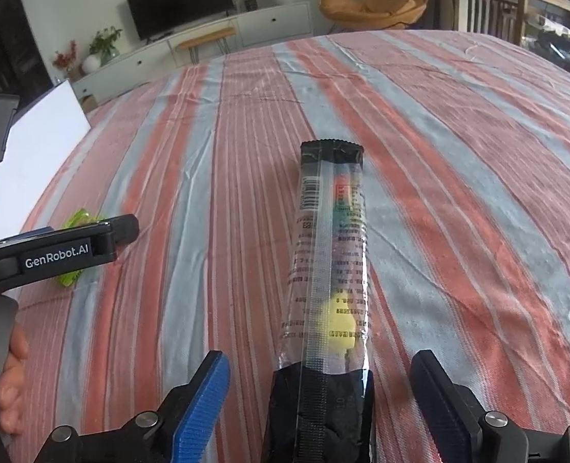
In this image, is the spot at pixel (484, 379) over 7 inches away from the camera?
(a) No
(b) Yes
(a) No
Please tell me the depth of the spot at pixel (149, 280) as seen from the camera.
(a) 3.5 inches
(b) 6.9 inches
(b) 6.9 inches
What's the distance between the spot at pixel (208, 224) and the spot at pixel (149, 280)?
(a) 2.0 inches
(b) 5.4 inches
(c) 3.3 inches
(a) 2.0 inches
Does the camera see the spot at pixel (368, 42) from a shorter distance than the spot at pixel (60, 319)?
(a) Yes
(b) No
(b) No
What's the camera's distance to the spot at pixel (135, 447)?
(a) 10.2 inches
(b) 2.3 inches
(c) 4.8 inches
(b) 2.3 inches
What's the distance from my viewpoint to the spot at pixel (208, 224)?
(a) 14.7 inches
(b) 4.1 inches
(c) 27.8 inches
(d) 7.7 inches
(d) 7.7 inches
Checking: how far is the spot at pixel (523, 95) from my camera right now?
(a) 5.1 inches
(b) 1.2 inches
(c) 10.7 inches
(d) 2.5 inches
(c) 10.7 inches
